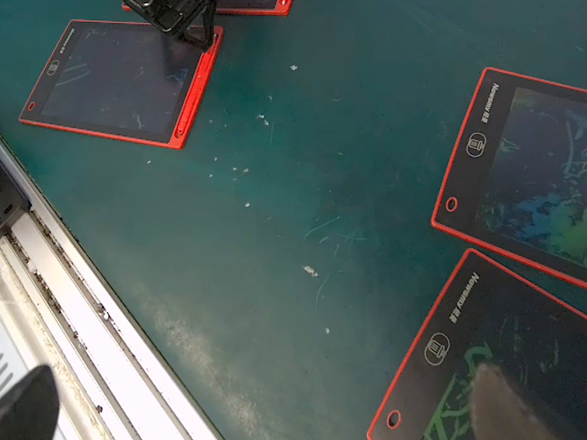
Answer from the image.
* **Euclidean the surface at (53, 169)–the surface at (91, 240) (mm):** 101
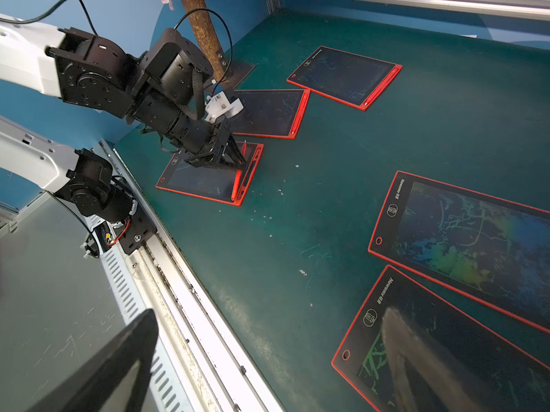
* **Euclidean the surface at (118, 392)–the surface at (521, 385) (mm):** 375
